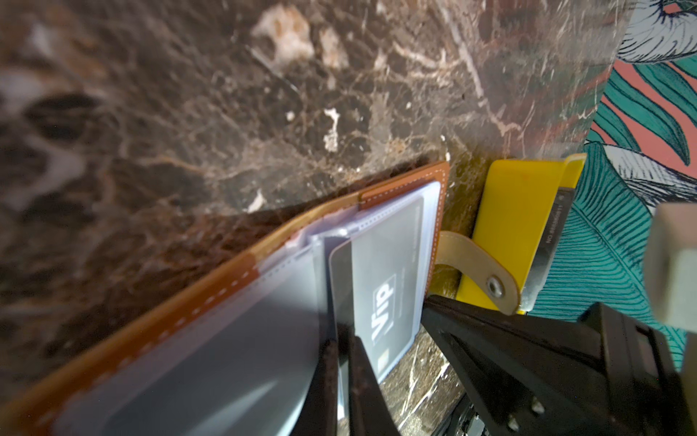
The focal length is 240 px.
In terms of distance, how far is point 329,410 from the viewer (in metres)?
0.06

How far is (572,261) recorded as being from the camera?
0.54m

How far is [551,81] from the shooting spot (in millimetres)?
214

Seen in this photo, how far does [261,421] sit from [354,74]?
0.343ft

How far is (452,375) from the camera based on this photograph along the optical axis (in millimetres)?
278

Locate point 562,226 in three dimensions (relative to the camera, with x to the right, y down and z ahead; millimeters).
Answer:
(164, 12, 181)

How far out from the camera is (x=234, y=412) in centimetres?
6.6

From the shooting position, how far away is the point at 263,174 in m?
0.07

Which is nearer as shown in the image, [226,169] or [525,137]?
[226,169]

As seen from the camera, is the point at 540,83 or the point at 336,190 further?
the point at 540,83

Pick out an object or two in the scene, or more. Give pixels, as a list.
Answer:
- card holder (245, 321)

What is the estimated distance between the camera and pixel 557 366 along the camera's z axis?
4.30 inches

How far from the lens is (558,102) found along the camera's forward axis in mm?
250

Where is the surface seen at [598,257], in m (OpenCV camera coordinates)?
(0.537, 0.092, 0.508)

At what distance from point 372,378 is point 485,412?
0.365ft

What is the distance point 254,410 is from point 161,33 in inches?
3.53

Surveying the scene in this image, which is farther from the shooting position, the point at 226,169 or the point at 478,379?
the point at 478,379

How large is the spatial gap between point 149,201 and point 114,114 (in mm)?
16
